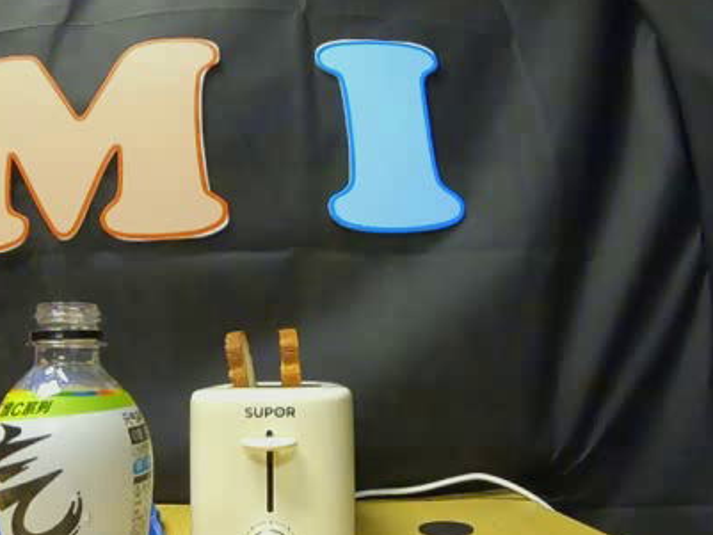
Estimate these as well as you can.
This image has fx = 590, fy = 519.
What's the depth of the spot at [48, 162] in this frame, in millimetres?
659 millimetres
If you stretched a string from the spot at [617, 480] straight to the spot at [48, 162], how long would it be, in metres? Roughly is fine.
0.88 metres
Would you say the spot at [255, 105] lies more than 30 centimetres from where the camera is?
yes
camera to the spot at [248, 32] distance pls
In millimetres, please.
733 millimetres
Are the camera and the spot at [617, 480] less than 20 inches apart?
no
